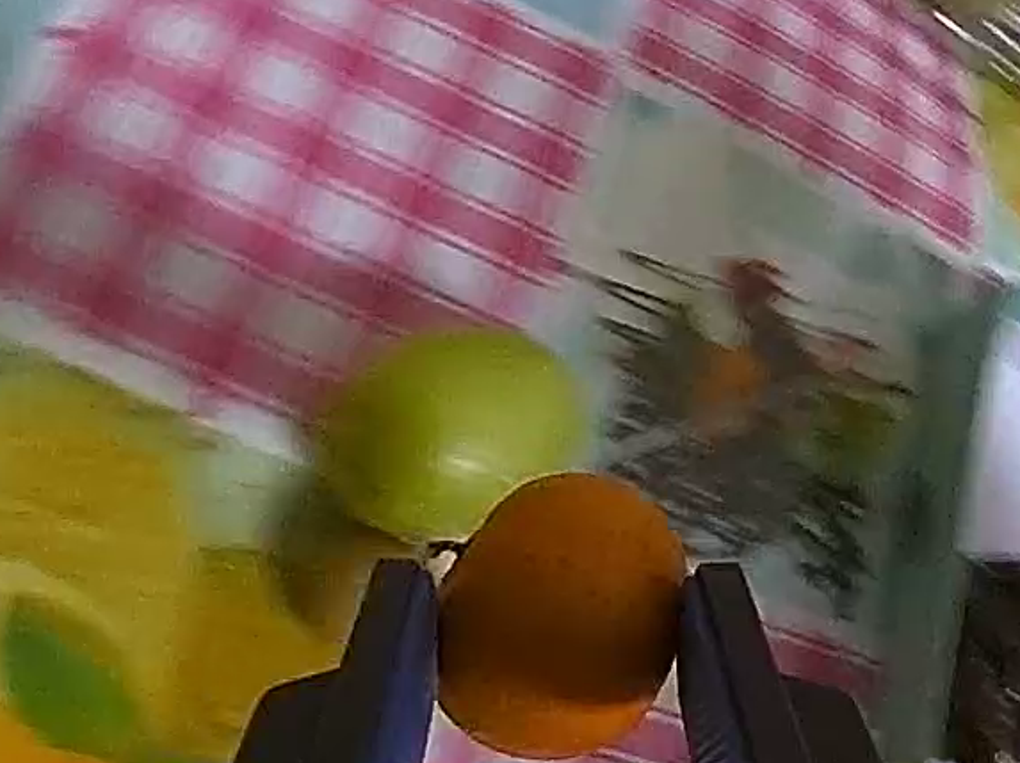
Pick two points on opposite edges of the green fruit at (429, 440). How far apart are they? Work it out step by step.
True size ≈ 4.7 cm
Edge pixels: (338, 501), (555, 358)
Size in pixels = √((555 − 338)² + (501 − 358)²) = 260 px
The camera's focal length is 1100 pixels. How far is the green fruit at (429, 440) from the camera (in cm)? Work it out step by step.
Depth = focal length × true size / size in pixels = 1100 × 4.7 / 260 = 19.9 cm
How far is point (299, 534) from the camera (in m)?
0.201
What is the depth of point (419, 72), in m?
0.254
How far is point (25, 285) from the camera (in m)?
0.195
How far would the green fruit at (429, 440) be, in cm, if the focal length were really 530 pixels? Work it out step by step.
Depth = focal length × true size / size in pixels = 530 × 4.7 / 260 = 9.6 cm
